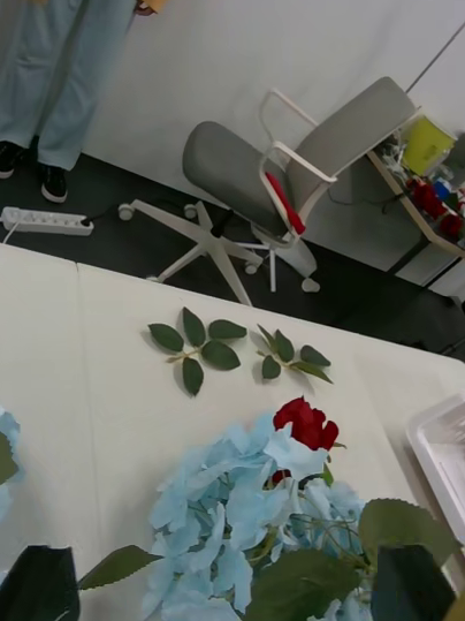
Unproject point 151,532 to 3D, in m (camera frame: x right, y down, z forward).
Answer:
(-0.066, 0.180, 0.355)

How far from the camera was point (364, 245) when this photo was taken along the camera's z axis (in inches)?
117.29

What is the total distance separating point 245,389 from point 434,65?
217.4cm

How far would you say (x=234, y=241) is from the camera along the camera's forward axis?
2247 millimetres

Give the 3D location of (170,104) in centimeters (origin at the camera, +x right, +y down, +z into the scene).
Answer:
(-26.0, -87.1, 194.1)

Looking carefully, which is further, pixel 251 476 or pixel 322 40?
pixel 322 40

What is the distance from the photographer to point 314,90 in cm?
205.6

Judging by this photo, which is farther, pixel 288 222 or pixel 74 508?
pixel 288 222

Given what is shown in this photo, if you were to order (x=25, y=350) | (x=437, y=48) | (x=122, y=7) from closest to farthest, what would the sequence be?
(x=25, y=350) < (x=122, y=7) < (x=437, y=48)

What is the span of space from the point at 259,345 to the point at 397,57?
1.961m

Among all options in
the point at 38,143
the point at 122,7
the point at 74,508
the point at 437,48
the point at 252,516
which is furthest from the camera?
the point at 437,48

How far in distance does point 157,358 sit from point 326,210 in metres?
2.351

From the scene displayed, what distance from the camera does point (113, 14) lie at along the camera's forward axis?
1.425 metres

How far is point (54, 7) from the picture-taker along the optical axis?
1.395m

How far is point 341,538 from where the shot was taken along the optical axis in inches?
15.52

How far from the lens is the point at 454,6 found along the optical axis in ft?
6.299

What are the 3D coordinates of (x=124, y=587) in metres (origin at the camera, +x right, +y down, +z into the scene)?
(-0.079, 0.202, 0.317)

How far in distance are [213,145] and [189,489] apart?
1532mm

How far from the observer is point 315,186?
1.531m

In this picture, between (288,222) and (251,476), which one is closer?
(251,476)

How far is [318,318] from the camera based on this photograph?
232.4cm

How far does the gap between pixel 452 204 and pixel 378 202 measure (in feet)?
2.174

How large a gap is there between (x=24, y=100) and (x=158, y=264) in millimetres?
733
